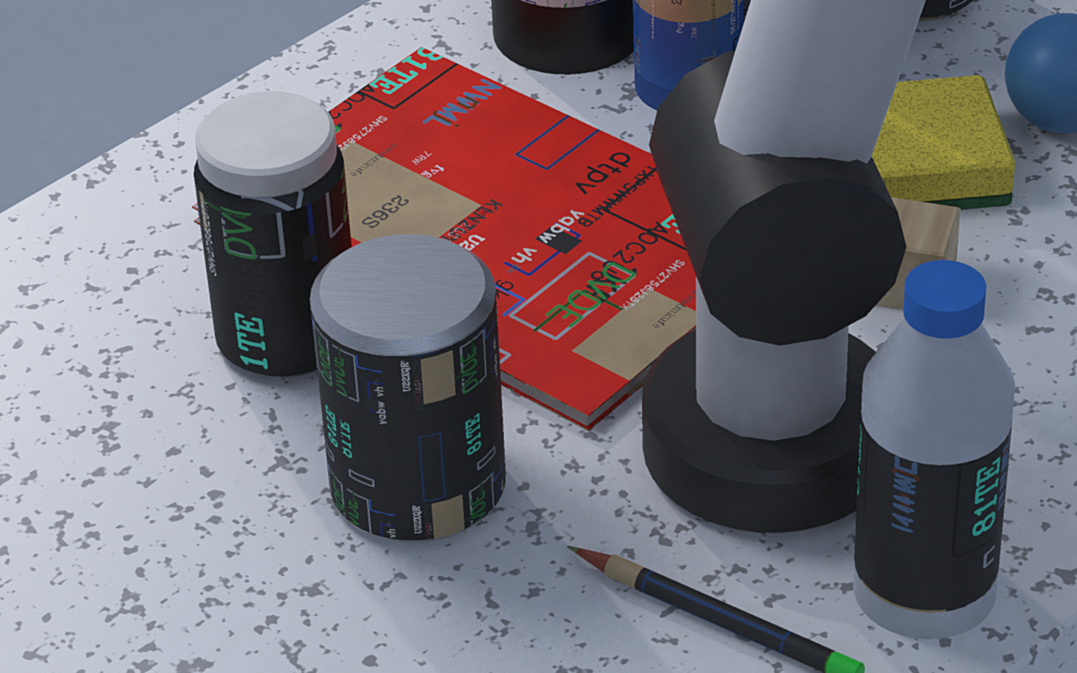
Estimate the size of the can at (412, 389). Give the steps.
Real size ≈ 12.6 cm
Opposite edges: (396, 235), (428, 540)
Size in pixels = √((428 - 396)² + (540 - 235)²) = 307 px
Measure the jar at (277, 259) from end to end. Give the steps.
Real size ≈ 12.5 cm
Opposite edges: (261, 91), (289, 376)
Size in pixels = √((289 - 261)² + (376 - 91)²) = 286 px
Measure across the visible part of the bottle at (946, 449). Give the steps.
Real size ≈ 5.7 cm
Opposite edges: (860, 444), (1009, 454)
Size in pixels = √((1009 - 860)² + (454 - 444)²) = 149 px
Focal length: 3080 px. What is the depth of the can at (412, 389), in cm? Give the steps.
Depth = focal length · real size / size in pixels = 3080 · 12.6 / 307 = 126.4 cm
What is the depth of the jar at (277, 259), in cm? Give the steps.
Depth = focal length · real size / size in pixels = 3080 · 12.5 / 286 = 134.6 cm
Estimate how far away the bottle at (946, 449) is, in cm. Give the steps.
Depth = focal length · real size / size in pixels = 3080 · 5.7 / 149 = 117.8 cm
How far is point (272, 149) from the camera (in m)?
1.283
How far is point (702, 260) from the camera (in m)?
1.173
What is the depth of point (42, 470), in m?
1.308
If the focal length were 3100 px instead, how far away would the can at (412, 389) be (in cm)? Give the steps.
Depth = focal length · real size / size in pixels = 3100 · 12.6 / 307 = 127.2 cm
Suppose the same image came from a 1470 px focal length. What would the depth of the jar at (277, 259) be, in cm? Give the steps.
Depth = focal length · real size / size in pixels = 1470 · 12.5 / 286 = 64.2 cm
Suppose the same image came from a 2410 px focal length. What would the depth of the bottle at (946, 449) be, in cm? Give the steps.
Depth = focal length · real size / size in pixels = 2410 · 5.7 / 149 = 92.2 cm
